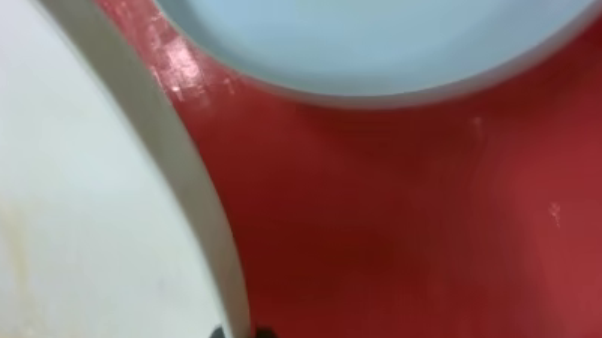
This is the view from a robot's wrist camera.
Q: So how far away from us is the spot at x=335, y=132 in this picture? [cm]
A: Roughly 21.3 cm.
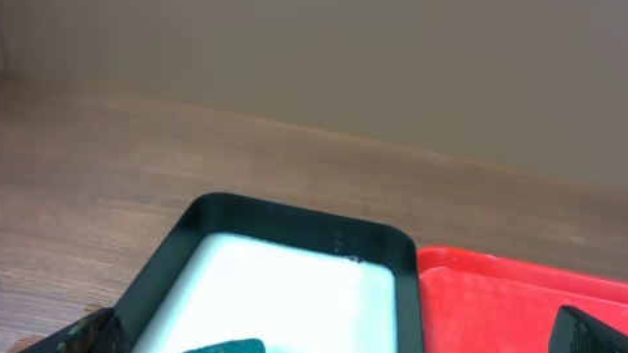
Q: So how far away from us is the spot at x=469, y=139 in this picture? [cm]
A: Roughly 60.5 cm.
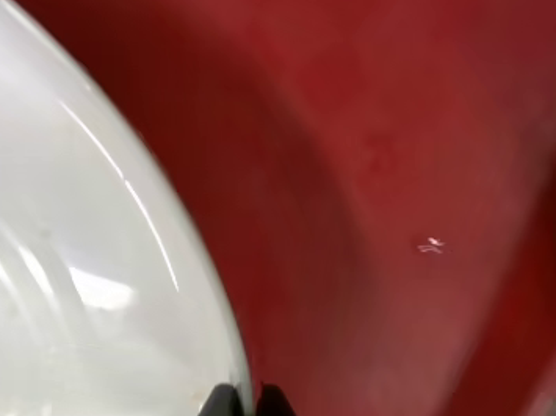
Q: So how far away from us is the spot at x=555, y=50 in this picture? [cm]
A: Roughly 10.4 cm.
